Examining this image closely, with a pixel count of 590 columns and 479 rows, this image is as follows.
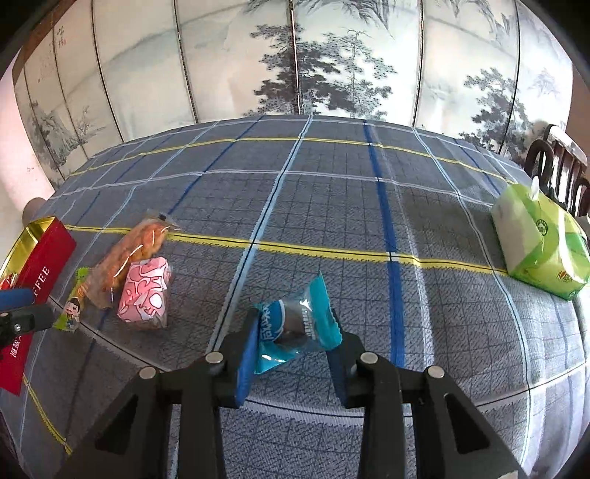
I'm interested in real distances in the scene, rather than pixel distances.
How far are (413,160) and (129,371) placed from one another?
37.7 centimetres

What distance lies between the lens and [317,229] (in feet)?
0.58

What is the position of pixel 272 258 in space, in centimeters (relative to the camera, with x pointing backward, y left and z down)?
(-16.2, 1.3, 0.2)

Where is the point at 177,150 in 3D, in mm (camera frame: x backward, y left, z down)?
(-337, 201, -187)

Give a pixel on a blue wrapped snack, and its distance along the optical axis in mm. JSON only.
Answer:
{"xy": [295, 324], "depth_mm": 98}

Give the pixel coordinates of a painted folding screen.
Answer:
[295, 55]

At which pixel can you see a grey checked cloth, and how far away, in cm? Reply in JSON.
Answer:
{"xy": [332, 206], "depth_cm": 19.6}

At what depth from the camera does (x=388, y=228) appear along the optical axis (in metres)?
0.17

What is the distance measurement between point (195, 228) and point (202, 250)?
0.098 ft

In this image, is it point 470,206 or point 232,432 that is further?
point 470,206

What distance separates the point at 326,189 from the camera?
0.701ft

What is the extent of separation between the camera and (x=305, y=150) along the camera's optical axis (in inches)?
10.89

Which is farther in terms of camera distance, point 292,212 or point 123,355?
point 292,212

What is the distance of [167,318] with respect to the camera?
13.3 centimetres

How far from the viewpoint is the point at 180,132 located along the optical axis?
16.61 inches

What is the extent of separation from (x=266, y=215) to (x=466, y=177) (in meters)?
0.28

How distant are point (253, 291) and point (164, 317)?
6.2 cm

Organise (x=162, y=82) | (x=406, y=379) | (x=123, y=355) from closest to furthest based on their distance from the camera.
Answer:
(x=406, y=379) < (x=123, y=355) < (x=162, y=82)

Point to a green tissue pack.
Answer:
(538, 240)

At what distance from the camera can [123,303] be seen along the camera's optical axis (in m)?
0.11

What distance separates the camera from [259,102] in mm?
765
